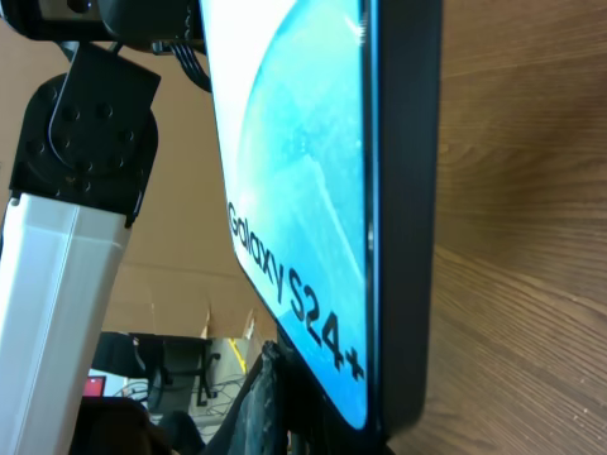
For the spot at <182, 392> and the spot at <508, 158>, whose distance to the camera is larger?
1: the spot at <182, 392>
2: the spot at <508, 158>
1
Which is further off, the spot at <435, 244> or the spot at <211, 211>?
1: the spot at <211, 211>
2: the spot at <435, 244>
1
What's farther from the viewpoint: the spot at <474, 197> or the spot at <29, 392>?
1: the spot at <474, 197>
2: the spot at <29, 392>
1
